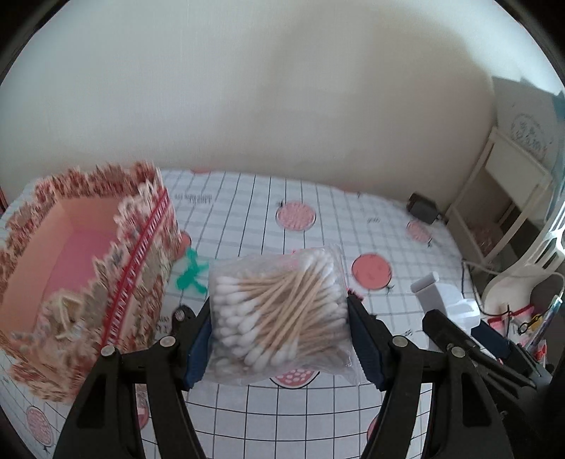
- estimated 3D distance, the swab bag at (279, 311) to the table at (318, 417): 6 in
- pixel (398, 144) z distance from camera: 15 in
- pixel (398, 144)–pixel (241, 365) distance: 19 in
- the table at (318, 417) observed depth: 6 in
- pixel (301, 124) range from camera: 15 in
